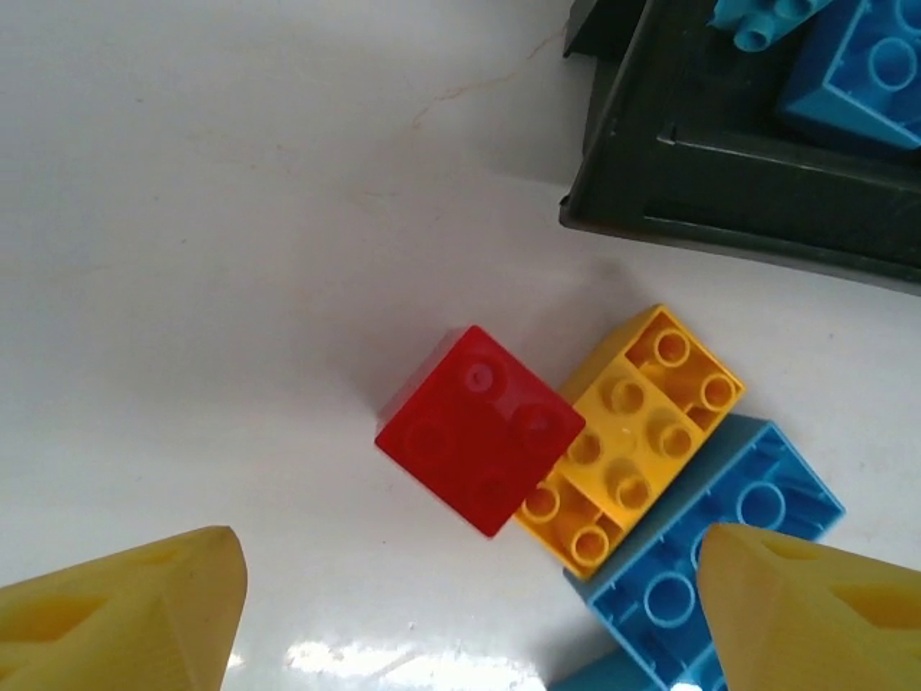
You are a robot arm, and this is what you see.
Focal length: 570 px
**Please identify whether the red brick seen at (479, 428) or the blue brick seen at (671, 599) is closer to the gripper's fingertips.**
red brick

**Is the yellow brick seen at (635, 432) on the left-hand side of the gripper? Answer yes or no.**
no

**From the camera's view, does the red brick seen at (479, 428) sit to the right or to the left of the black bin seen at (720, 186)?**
left

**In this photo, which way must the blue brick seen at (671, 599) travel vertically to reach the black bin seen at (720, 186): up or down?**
up

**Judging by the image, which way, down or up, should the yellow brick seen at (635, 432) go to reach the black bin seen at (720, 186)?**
up

